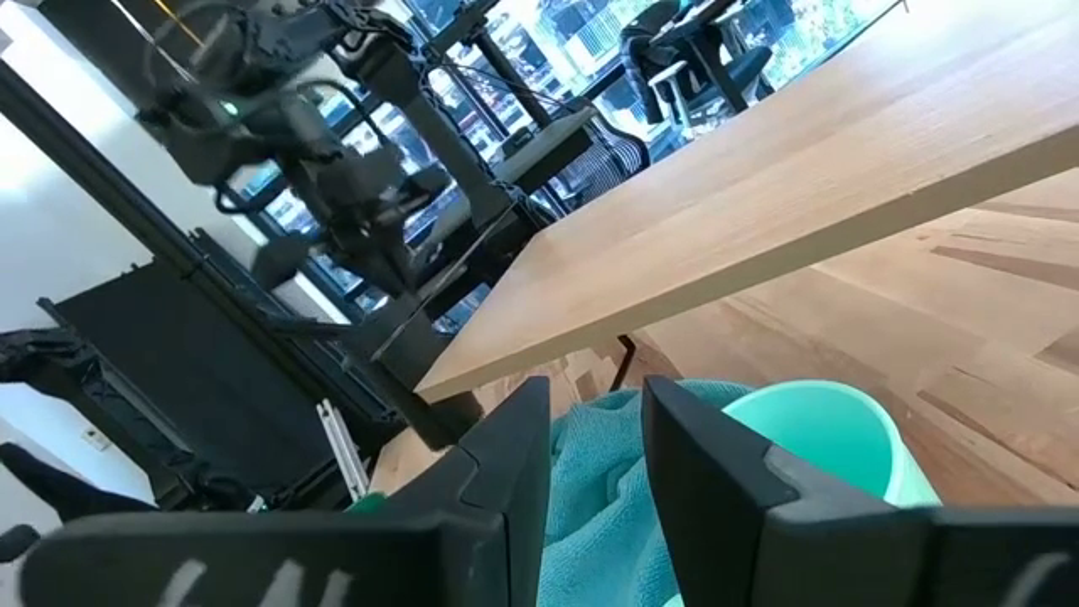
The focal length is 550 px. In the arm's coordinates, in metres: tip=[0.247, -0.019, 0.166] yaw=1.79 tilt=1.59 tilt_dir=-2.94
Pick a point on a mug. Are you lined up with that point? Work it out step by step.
Mug: at (810, 429)
Spot straight below the gripper: below the picture
Offset right in the picture ≈ 0.035 m
Offset up in the picture ≈ 0.098 m
Picture right, in the arm's axes = (cos(yaw), sin(yaw)) = (cos(1.79), sin(1.79)) = (-0.217, 0.976)
Picture up, in the arm's axes = (-sin(yaw), cos(yaw)) = (-0.976, -0.217)
Move = offset right × picture right + offset up × picture up = 0.035 × (-0.217, 0.976) + 0.098 × (-0.976, -0.217) = (-0.103, 0.013) m
New position = tip + move = (0.247, -0.019) + (-0.103, 0.013) = (0.144, -0.006) m
Distance to move = √((-0.103)² + 0.013²) = 0.104 m
Lined up (within 0.02 m)? 0.104 ≥ 0.02, so no
